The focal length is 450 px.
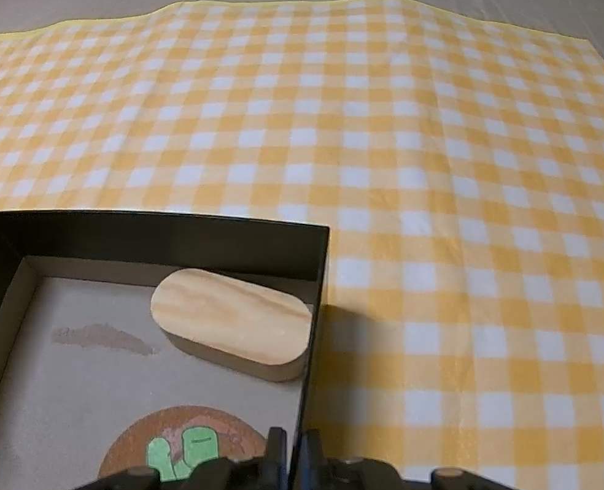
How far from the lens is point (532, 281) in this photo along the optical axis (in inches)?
10.22

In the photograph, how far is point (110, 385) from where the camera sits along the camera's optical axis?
227 millimetres

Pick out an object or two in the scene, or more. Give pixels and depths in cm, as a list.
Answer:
- black box [159,229]: 22.3 cm

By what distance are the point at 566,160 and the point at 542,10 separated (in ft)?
1.115

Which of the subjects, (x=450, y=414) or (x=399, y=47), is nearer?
(x=450, y=414)

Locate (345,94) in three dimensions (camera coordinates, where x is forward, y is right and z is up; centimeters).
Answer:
(36.9, 3.6, 12.7)

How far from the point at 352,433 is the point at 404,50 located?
1.145 feet

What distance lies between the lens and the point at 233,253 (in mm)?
230

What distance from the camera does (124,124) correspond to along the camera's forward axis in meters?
0.369

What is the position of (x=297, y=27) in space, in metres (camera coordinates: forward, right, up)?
(0.444, -0.004, 0.230)

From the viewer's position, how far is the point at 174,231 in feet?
0.731

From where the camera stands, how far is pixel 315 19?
1.486 feet

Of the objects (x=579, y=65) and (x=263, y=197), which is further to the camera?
(x=579, y=65)

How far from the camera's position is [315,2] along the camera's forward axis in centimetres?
48.4

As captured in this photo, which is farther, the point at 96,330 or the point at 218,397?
the point at 96,330

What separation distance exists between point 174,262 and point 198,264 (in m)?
0.014

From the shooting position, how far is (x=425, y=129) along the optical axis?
34.1cm

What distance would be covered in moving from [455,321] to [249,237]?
12.2cm
